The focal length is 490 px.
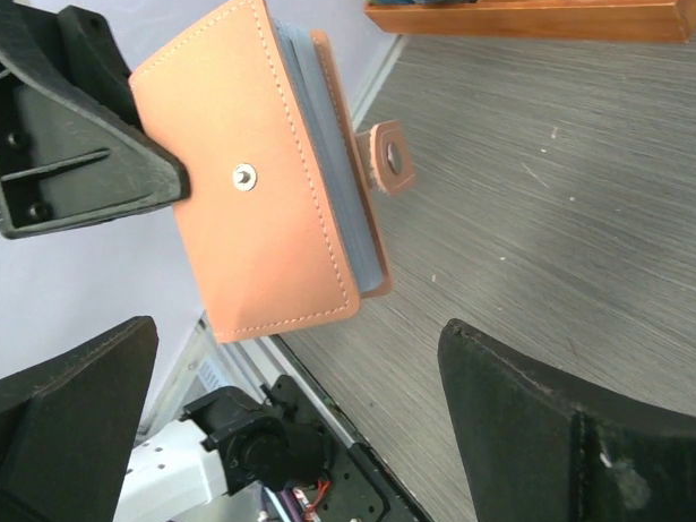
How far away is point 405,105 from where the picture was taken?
22.75 inches

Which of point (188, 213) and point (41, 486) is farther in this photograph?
point (188, 213)

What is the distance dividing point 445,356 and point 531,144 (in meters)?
0.364

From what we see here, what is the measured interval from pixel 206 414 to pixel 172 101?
328 millimetres

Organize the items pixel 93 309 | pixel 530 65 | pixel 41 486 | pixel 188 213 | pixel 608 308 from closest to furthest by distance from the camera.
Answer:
pixel 41 486, pixel 188 213, pixel 608 308, pixel 530 65, pixel 93 309

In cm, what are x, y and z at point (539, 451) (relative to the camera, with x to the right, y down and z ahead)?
(3.4, 3.4, 9.0)

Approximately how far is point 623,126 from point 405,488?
1.170 feet

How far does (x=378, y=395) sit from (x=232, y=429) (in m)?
0.155

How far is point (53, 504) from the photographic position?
0.085 metres

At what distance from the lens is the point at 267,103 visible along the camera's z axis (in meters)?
0.149

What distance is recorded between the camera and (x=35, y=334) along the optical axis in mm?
592

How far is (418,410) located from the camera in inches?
17.93

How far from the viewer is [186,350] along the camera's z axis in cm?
73.5

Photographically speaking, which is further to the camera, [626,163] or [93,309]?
[93,309]

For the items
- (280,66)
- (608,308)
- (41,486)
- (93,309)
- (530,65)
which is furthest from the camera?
(93,309)

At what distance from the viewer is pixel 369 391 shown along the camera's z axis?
0.495 meters

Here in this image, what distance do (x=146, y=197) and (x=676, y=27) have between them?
0.408 metres

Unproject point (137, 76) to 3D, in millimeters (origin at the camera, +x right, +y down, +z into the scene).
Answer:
(-76, -66, 170)

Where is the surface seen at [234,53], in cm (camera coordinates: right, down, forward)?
(-3.5, -6.4, 15.0)

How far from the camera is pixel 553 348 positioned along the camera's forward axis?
0.395 m

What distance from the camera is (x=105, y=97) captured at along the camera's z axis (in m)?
0.215

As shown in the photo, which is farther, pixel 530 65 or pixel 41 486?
pixel 530 65

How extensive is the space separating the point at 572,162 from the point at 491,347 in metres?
0.362
